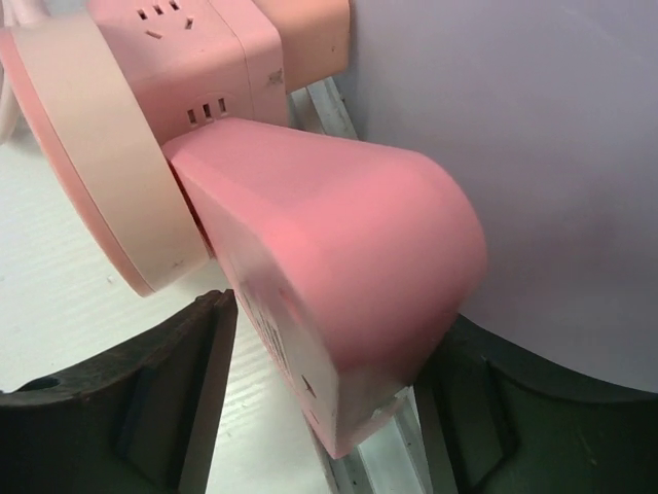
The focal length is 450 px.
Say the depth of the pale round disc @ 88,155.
Roughly 107mm from the viewpoint.
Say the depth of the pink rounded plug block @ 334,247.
Roughly 70mm from the viewpoint.
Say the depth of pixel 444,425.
Roughly 104mm from the viewpoint.
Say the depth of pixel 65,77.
Roughly 108mm from the viewpoint.
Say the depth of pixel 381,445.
Roughly 191mm from the viewpoint.
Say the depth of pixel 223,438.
Roughly 191mm from the viewpoint.
